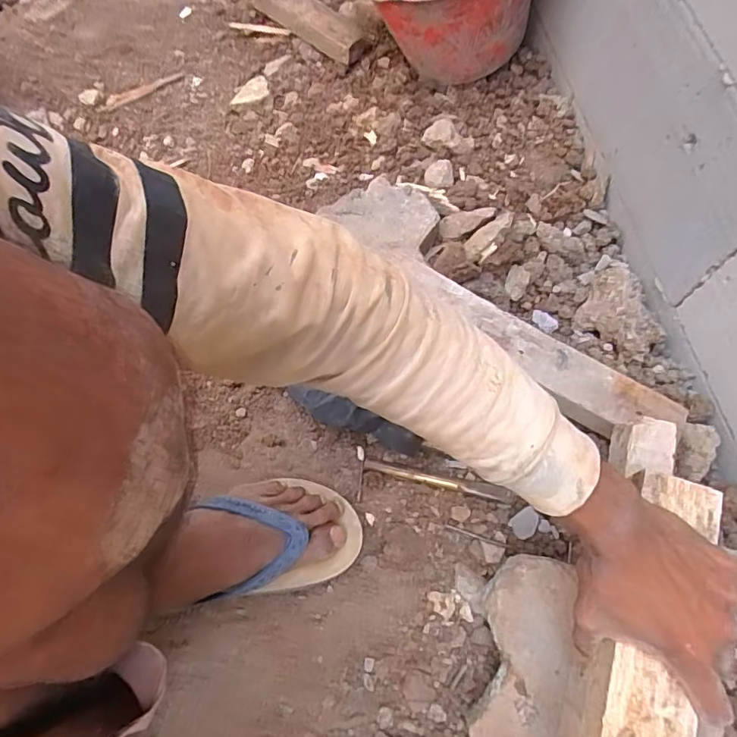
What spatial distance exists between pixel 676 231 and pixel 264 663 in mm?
611

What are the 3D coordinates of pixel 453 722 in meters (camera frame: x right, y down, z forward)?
(0.077, 0.319, 0.468)

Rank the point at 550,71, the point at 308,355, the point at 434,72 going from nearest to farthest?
the point at 308,355
the point at 550,71
the point at 434,72

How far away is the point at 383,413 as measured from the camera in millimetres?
341

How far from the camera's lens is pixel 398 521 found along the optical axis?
55.6cm

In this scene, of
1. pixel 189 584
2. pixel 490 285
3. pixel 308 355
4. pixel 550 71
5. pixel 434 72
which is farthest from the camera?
pixel 434 72

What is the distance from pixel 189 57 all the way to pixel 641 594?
102.7cm

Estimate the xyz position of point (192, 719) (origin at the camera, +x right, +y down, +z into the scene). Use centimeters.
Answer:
(-15.6, 31.1, 46.0)

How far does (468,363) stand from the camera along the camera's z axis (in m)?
0.313

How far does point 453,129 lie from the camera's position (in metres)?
0.736

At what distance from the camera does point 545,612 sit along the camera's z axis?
0.454 meters

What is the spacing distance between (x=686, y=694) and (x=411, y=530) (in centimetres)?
26.8

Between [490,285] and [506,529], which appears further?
[490,285]

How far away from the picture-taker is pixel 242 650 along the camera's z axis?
1.597 feet

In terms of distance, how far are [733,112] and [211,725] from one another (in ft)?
2.293

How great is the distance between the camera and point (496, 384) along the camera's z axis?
321 millimetres

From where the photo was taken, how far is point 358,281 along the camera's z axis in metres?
0.288

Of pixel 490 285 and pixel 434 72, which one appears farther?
pixel 434 72

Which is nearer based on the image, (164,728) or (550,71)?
(164,728)

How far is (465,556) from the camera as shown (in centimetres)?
53.0

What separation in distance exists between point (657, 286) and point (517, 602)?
395 millimetres

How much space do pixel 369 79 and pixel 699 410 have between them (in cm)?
69.3

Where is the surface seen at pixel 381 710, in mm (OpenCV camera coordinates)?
(12, 309, 469)
